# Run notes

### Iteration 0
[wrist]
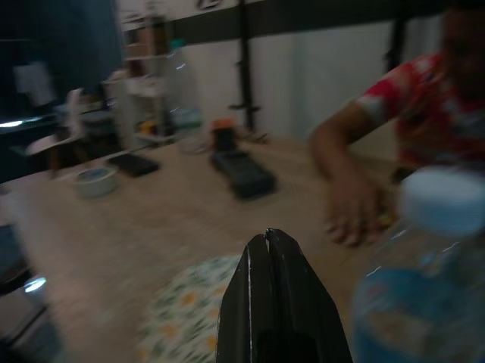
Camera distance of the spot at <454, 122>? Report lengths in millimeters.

505 millimetres

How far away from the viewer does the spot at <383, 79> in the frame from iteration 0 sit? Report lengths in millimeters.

577 millimetres


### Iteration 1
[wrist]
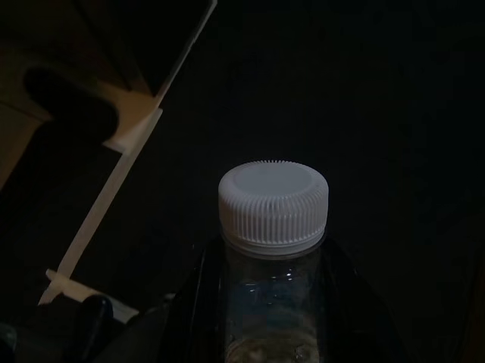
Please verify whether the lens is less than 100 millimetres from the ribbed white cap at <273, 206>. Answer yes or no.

yes


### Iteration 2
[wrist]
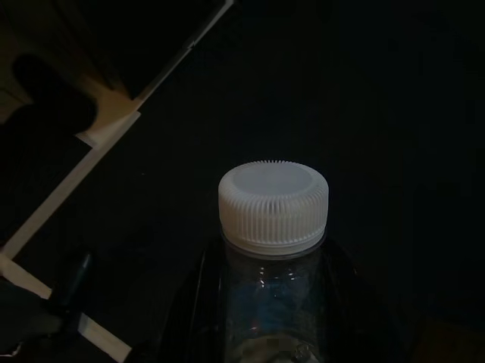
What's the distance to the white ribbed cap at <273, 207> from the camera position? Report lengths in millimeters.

68 millimetres


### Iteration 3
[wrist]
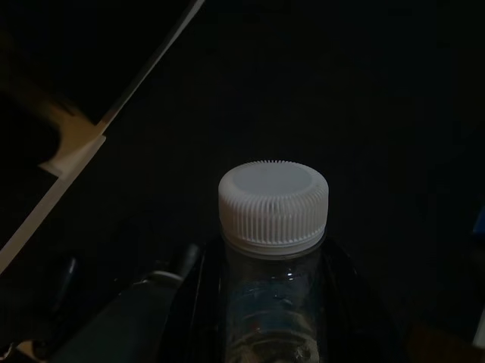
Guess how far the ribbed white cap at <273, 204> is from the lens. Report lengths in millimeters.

67 millimetres

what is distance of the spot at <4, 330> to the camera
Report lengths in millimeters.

489 millimetres

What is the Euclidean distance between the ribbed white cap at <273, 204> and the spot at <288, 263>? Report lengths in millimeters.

16 millimetres

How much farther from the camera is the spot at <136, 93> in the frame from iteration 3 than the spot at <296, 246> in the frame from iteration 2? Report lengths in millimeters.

535 millimetres

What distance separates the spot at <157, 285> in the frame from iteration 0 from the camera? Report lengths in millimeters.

298 millimetres


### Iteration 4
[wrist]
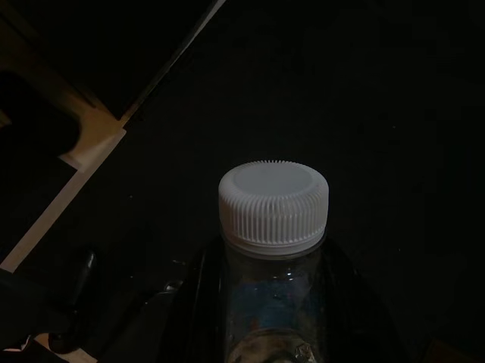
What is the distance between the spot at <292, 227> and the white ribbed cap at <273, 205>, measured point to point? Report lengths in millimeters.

7 millimetres

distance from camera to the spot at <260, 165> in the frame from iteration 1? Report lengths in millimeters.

83 millimetres

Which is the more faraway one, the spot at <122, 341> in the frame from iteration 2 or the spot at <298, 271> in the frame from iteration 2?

the spot at <122, 341> in the frame from iteration 2

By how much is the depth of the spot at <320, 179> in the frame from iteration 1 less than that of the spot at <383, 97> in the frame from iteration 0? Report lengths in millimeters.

480 millimetres

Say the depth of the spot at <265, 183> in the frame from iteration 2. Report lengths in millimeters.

76 millimetres

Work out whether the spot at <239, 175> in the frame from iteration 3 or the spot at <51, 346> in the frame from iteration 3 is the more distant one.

the spot at <51, 346> in the frame from iteration 3

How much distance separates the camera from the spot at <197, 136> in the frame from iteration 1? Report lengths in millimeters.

572 millimetres

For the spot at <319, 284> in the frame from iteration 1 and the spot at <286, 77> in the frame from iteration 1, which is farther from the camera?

the spot at <286, 77> in the frame from iteration 1

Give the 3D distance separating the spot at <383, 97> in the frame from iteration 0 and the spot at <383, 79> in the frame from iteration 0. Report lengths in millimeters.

46 millimetres

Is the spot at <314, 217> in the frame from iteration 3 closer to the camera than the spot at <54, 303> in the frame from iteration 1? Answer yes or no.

yes

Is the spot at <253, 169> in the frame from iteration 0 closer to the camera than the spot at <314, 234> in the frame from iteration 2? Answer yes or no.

no

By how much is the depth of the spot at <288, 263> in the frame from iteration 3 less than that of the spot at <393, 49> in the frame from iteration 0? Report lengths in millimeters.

904 millimetres

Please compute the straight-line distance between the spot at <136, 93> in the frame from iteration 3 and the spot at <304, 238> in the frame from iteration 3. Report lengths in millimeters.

611 millimetres

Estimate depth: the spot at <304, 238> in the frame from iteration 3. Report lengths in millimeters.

70 millimetres

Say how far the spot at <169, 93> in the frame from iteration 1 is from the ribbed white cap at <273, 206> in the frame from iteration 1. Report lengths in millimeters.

562 millimetres

